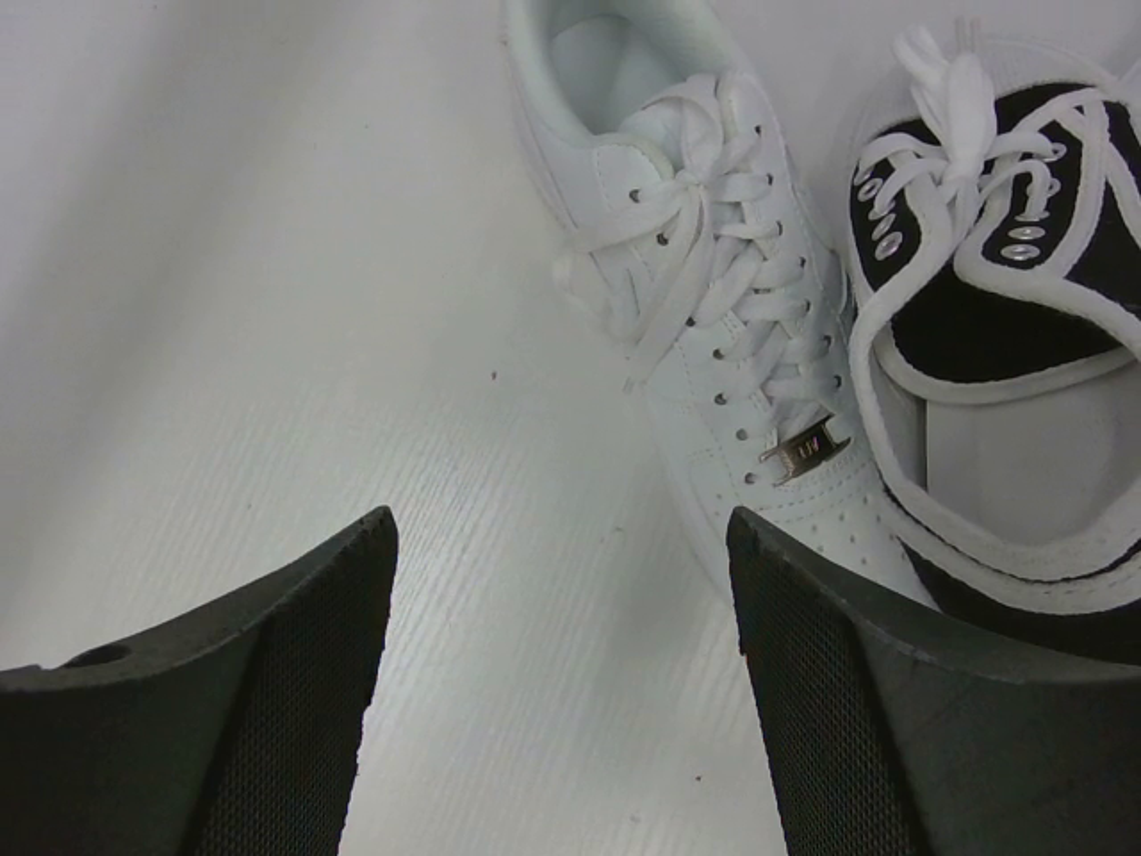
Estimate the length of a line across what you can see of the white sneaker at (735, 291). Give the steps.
Physical size ≈ 7.2 cm
Edges: (620, 340), (828, 252)
Size in the image = sqrt((828 - 620)^2 + (340 - 252)^2) = 226 px
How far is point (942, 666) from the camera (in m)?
0.066
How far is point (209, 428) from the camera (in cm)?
30.4
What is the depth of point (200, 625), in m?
0.086
